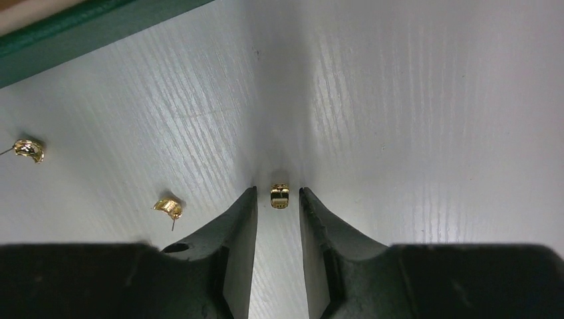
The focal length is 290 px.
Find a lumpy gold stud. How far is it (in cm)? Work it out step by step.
Position in the image: (167, 205)
Edge pixels: (161, 199), (177, 218)
Size in pixels = sqrt((177 - 161)^2 + (218 - 199)^2) = 25 px
True size: about 1.3 cm
Depth = focal length * true size / size in pixels = 290 * 1.3 / 25 = 15.1 cm
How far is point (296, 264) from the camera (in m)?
0.176
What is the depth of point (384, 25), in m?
0.119
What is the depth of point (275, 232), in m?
0.164
